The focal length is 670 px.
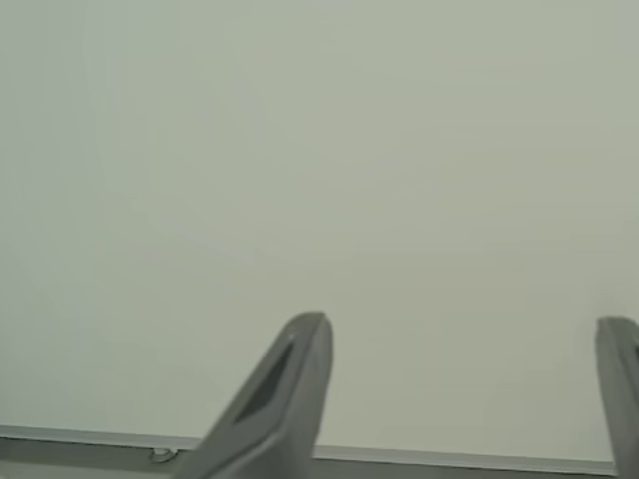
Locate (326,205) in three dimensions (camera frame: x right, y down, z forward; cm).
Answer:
(1.0, -3.6, 74.2)

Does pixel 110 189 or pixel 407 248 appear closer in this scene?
pixel 407 248

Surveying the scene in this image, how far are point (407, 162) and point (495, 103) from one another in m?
0.109

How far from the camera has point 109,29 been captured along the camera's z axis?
75.4cm

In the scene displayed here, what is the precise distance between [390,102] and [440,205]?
4.66 inches

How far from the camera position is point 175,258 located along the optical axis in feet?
2.706

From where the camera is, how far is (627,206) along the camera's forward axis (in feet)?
2.090

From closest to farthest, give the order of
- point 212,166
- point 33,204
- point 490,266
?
point 490,266
point 212,166
point 33,204

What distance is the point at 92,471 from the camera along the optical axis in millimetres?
1012

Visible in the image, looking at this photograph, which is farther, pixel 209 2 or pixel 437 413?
pixel 437 413

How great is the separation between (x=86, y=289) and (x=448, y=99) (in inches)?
20.06

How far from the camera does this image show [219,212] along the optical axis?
2.577 feet

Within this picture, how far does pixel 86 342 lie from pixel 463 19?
61.7cm

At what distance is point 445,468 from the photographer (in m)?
0.882

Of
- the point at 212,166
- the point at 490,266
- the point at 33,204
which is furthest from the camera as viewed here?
the point at 33,204

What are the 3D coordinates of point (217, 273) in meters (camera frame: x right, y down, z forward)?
(-0.116, 0.041, 0.814)

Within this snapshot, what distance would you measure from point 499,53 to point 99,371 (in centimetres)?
64.6

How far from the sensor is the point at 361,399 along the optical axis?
0.810 meters

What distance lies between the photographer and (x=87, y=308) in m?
0.889

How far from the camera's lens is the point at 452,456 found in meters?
0.796

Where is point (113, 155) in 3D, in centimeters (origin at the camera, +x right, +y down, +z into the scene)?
(-22.6, -9.3, 80.4)

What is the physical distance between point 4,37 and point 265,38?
0.299 m

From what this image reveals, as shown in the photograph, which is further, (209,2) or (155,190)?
(155,190)
